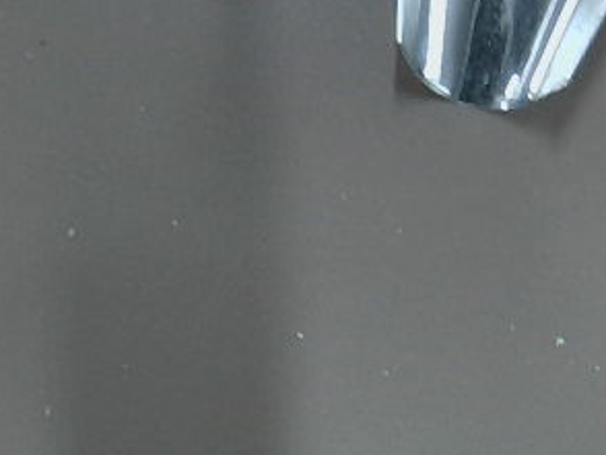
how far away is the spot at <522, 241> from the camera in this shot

37.4 cm.

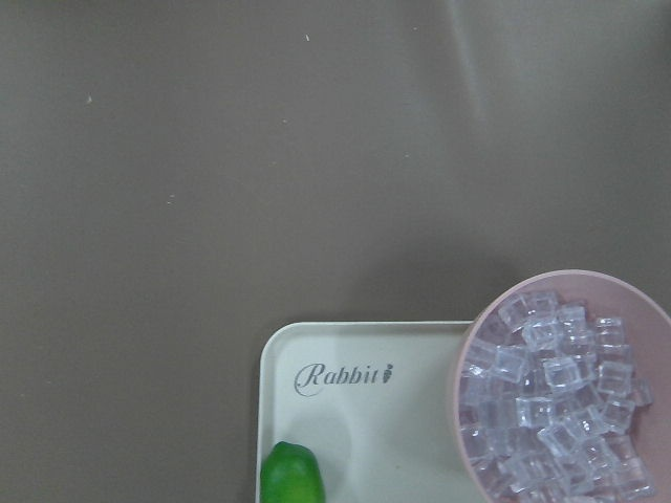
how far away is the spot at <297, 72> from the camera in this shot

48.3 cm.

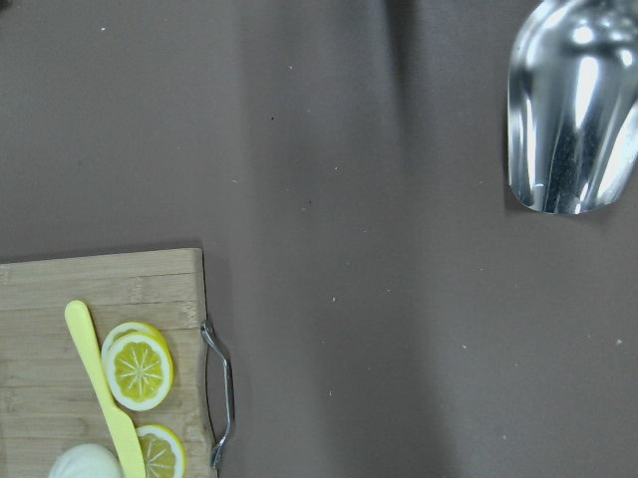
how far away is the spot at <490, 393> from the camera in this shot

33.2 cm.

